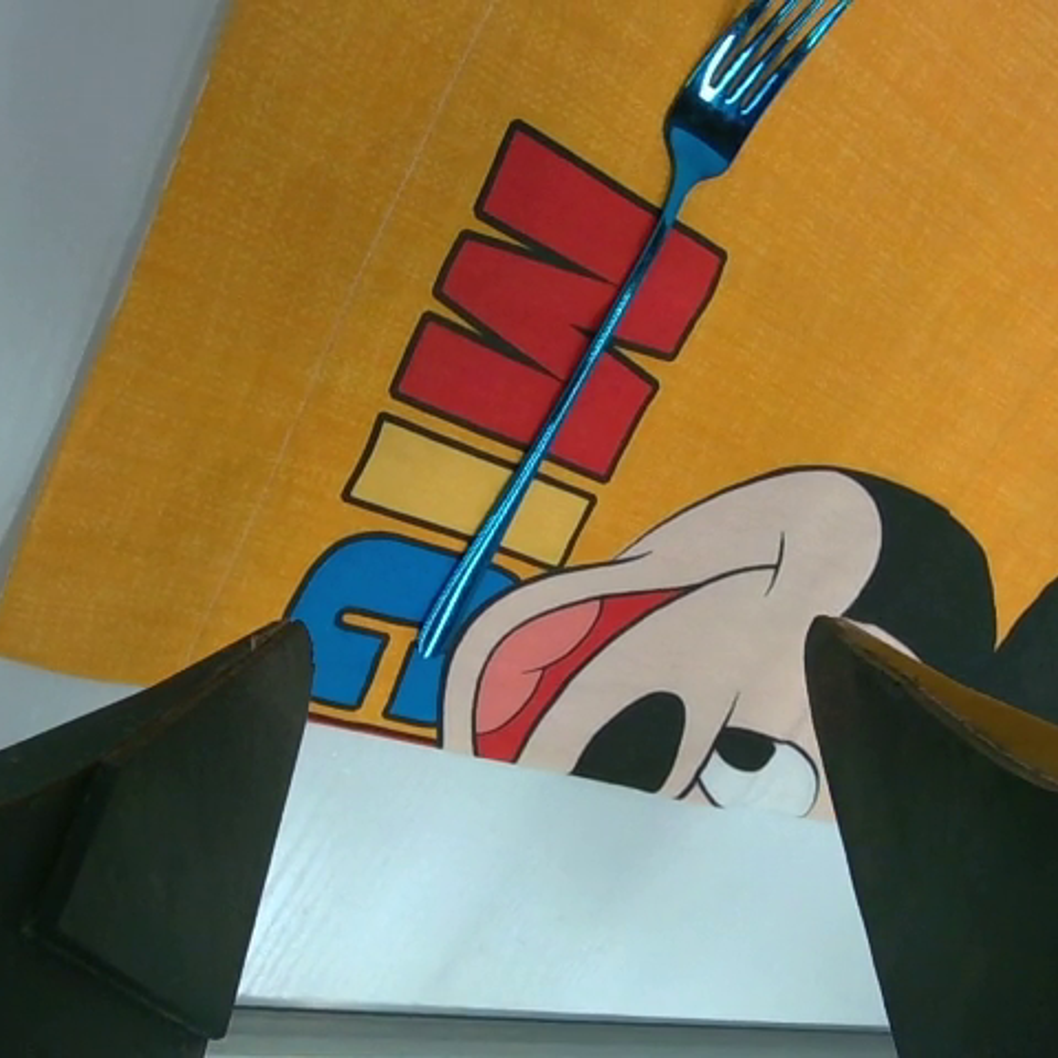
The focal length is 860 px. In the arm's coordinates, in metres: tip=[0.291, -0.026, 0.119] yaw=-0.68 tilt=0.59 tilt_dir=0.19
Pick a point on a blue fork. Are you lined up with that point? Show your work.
Blue fork: at (730, 87)
Going straight down, the gripper lands at: (410, 457)
Offset right in the image: about 0.090 m
Offset up in the image: about 0.091 m
Image right, in the arm's axes = (cos(yaw), sin(yaw)) = (cos(-0.68), sin(-0.68)) = (0.778, -0.629)
Image up, in the arm's axes = (-sin(yaw), cos(yaw)) = (0.629, 0.778)
Move = offset right * image right + offset up * image up = 0.090 * (0.778, -0.629) + 0.091 * (0.629, 0.778) = (0.127, 0.014) m
Target = tip + move = (0.291, -0.026) + (0.127, 0.014) = (0.418, -0.012) m
Distance to move = sqrt(0.127^2 + 0.014^2) = 0.128 m
Lined up (within 0.02 m)? 0.128 >= 0.02, so no
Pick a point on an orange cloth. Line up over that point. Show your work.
Orange cloth: at (970, 232)
Going straight down, the gripper lands at: (410, 457)
Offset right in the image: about 0.183 m
Offset up in the image: about 0.050 m
Image right, in the arm's axes = (cos(yaw), sin(yaw)) = (cos(-0.68), sin(-0.68)) = (0.778, -0.629)
Image up, in the arm's axes = (-sin(yaw), cos(yaw)) = (0.629, 0.778)
Move = offset right * image right + offset up * image up = 0.183 * (0.778, -0.629) + 0.050 * (0.629, 0.778) = (0.174, -0.076) m
Target = tip + move = (0.291, -0.026) + (0.174, -0.076) = (0.465, -0.102) m
Distance to move = sqrt(0.174^2 + (-0.076)^2) = 0.190 m
Already lined up (within 0.02 m)? 0.190 >= 0.02, so no
